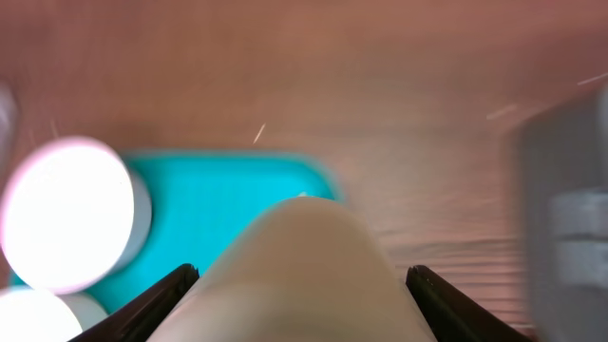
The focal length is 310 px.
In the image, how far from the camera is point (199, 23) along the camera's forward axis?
12.96 inches

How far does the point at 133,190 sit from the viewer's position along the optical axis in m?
0.252

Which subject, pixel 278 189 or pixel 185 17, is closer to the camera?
pixel 278 189

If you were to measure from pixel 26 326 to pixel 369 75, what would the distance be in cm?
36.8

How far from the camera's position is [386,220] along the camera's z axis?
0.887 feet

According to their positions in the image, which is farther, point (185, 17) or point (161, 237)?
point (185, 17)

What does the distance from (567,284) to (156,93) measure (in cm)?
41.1

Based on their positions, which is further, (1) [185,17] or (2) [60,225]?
(1) [185,17]

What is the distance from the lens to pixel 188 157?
11.78 inches

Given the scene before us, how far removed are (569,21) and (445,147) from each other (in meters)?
0.169

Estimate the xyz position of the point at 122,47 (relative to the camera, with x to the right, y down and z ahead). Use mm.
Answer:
(-197, -134, 335)

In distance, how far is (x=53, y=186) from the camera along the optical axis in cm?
25.7

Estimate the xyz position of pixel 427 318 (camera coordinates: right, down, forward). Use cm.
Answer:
(3.3, 3.8, 7.9)

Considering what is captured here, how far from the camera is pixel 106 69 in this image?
332mm

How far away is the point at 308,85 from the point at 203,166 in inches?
5.03

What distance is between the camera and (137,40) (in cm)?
33.5

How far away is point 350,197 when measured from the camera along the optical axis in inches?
10.93

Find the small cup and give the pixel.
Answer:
[295,248]
